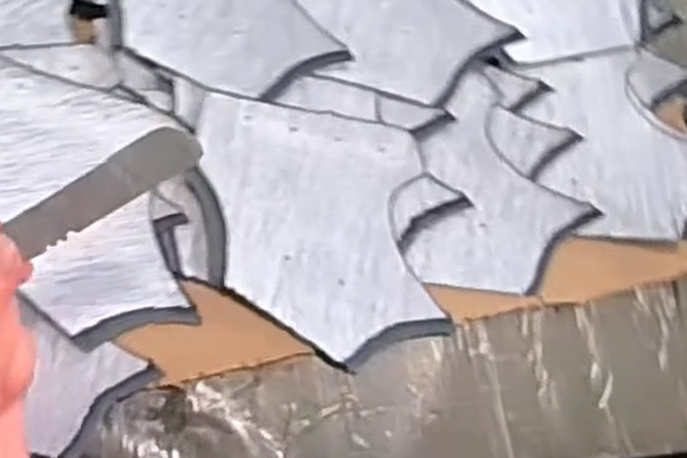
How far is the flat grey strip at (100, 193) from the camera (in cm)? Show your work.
Edges: (12, 241), (194, 137)
True size ≈ 7.2 cm
Size in the image = √((194 − 12)² + (241 − 137)²) = 210 px
Focal length ≈ 870 px
Distance = focal length × true size ÷ size in the image = 870 × 7.2 ÷ 210 = 29.8 cm
